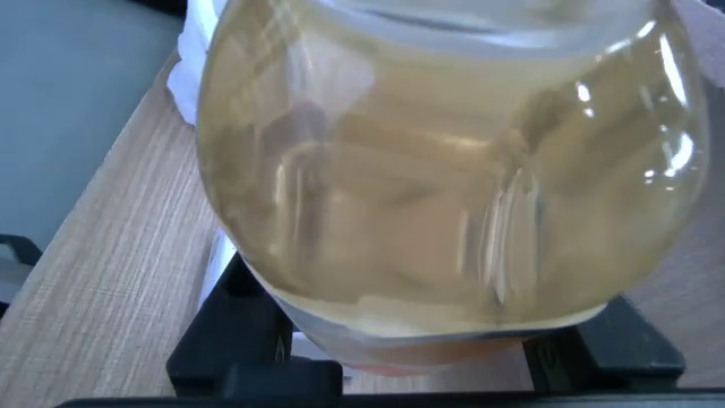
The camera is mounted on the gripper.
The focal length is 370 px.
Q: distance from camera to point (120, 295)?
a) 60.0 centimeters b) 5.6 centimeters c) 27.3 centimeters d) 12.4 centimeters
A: c) 27.3 centimeters
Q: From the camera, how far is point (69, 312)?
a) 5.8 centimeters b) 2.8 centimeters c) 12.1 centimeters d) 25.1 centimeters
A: d) 25.1 centimeters
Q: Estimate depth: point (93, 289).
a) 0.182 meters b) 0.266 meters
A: b) 0.266 meters
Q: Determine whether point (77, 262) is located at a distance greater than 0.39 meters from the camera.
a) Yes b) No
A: b) No
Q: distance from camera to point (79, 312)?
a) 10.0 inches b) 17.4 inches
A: a) 10.0 inches
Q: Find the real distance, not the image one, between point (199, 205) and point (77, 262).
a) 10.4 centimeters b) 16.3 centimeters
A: a) 10.4 centimeters
